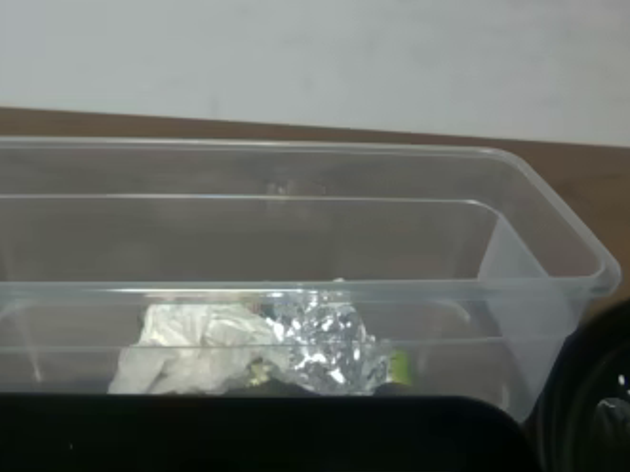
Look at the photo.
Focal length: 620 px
Estimate depth: the spot at 324,320. Use m. -> 0.247 metres
Which is nearer to us in this shot, the spot at 459,33 or the spot at 236,335? -> the spot at 236,335
Between the spot at 170,299 and the spot at 324,320, how far is it (m)? -> 0.061 metres
So how far away from us is the spot at 377,366 in this picture (m)? -> 0.264 metres
In this picture, how far from the camera is the spot at 396,263 (m)? -> 0.389 metres
Depth of the spot at 14,0 from the viewer (m)? -> 0.546 metres
Please tell me the depth of the spot at 170,299 as seen from the camera. Use m. -> 0.238 metres
What's the length of the vector from the spot at 396,263 to the spot at 377,366 (m)? -> 0.133 metres
